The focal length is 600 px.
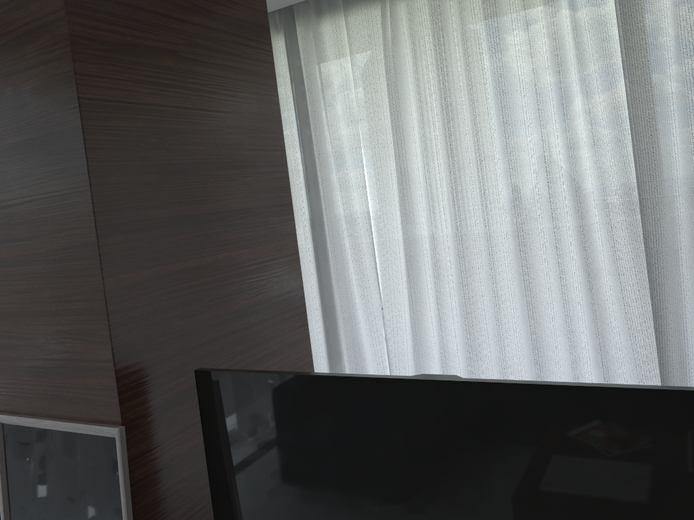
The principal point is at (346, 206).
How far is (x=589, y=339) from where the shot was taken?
2308mm

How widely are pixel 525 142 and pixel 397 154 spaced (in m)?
0.53

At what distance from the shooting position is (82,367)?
142 centimetres

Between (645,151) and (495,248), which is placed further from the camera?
(495,248)

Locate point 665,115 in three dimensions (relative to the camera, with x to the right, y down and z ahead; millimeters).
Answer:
(1122, -322, 2111)

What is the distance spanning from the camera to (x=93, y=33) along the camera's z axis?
1.41 meters

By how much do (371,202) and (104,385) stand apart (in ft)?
5.06

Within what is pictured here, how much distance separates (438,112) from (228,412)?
5.26 feet

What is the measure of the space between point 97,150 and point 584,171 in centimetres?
172

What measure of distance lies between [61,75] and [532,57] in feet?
5.48

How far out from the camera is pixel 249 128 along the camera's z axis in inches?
74.4

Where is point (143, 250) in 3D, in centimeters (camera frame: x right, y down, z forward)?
(-50, 11, 147)

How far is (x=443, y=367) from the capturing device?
2577mm

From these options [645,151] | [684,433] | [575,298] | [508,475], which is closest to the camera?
[684,433]

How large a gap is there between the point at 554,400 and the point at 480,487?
23cm

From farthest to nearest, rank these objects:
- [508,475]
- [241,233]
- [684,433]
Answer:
[241,233] > [508,475] > [684,433]

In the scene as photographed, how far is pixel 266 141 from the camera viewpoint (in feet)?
6.43

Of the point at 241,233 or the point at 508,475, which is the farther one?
the point at 241,233

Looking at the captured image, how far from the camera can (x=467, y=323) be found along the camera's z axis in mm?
2486

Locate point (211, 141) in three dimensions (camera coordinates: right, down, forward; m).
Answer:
(-0.39, -0.19, 1.73)

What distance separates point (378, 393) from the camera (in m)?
1.21

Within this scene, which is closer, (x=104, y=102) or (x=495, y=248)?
(x=104, y=102)

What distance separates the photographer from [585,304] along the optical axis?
2.30 metres
